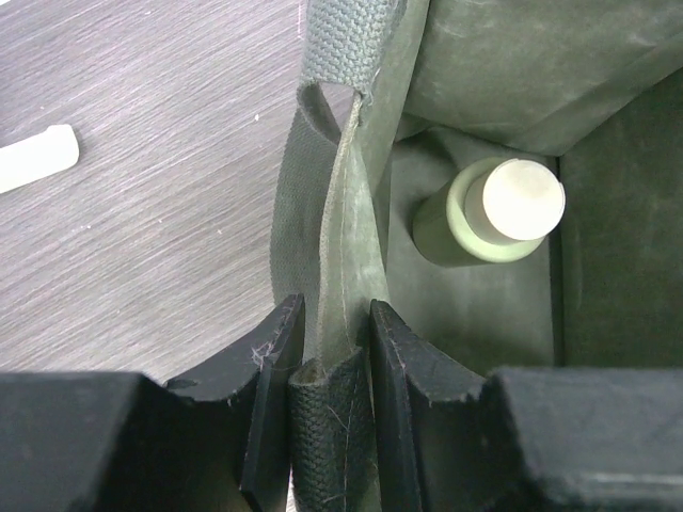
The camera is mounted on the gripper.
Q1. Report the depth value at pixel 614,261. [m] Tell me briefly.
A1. Estimated at 0.317 m.

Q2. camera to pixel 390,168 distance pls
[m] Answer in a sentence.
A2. That's 0.385 m.

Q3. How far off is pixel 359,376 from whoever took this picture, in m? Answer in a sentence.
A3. I'd estimate 0.116 m.

